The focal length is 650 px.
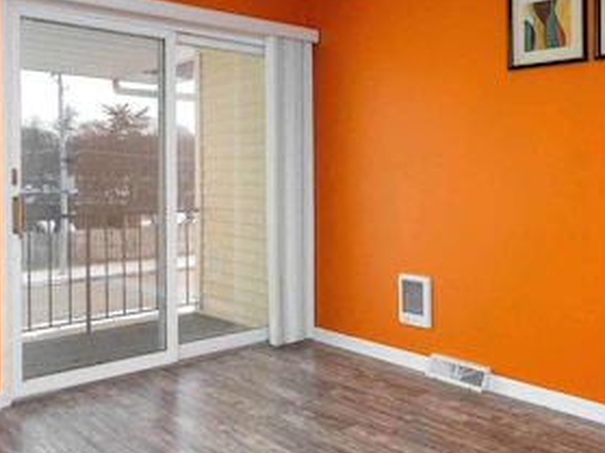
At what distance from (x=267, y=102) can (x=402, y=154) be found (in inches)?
42.8

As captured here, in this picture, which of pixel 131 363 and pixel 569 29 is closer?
pixel 569 29

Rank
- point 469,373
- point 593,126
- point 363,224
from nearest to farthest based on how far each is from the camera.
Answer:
point 593,126, point 469,373, point 363,224

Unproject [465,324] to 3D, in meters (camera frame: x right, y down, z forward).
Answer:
(0.97, 0.56, 3.84)

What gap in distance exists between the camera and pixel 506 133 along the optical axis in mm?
3511

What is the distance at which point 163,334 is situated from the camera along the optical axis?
167 inches

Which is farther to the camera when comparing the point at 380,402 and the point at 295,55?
the point at 295,55

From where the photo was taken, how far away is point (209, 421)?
3344 mm

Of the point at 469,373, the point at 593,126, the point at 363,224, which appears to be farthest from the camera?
the point at 363,224

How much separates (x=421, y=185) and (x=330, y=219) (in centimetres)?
90

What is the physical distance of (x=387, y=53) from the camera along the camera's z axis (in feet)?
13.7

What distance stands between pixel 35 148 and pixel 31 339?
108 centimetres

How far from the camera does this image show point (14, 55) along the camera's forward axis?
11.4 feet

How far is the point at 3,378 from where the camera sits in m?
3.56

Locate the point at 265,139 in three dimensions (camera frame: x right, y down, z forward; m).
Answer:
(-0.26, -0.64, 4.66)

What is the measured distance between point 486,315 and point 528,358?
0.33 metres

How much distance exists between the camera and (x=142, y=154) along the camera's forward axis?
160 inches

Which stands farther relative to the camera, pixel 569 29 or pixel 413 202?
pixel 413 202

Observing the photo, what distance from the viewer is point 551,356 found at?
3405 millimetres

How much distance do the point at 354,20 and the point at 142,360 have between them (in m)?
2.63

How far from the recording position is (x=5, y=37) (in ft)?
11.3

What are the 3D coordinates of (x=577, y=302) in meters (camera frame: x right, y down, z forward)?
(1.41, 0.38, 3.27)

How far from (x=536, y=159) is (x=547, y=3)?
82 centimetres
